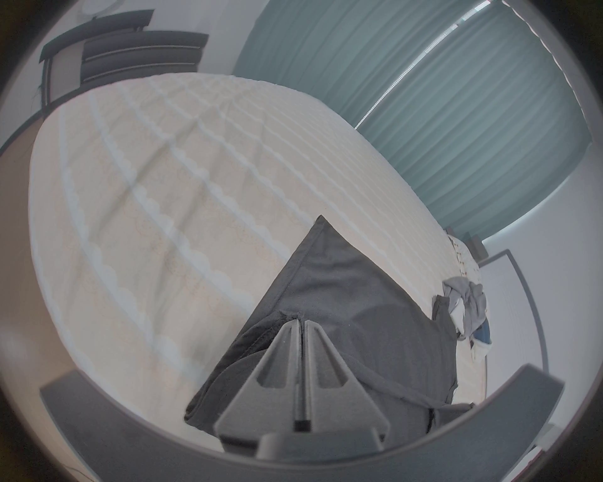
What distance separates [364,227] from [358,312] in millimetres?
187

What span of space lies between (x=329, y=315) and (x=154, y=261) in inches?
7.58

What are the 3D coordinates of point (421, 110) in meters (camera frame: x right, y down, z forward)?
(0.956, -1.034, 0.877)

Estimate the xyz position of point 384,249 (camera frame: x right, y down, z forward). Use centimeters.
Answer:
(18.5, 1.7, 33.7)

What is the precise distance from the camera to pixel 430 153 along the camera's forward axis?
1043mm

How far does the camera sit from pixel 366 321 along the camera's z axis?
20.2 cm

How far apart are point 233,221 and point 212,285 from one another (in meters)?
0.079

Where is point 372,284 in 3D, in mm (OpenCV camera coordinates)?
(116, 70, 249)

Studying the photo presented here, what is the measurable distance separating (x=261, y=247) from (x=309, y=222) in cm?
9.4

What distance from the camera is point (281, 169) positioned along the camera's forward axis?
28.0 centimetres

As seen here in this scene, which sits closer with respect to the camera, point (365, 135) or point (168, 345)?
point (168, 345)

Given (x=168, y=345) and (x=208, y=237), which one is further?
(x=208, y=237)

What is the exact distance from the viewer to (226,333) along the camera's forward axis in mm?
126

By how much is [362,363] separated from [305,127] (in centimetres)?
60.1

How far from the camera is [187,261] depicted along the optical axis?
0.137m

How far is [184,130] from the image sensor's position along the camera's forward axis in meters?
0.202

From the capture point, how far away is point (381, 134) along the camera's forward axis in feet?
3.802

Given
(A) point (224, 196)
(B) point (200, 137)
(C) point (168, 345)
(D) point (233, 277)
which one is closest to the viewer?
(C) point (168, 345)

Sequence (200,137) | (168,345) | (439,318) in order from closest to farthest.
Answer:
1. (168,345)
2. (200,137)
3. (439,318)

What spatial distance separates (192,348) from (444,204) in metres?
1.895

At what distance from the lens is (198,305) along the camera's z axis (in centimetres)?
12.5

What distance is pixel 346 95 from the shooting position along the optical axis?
42.40 inches
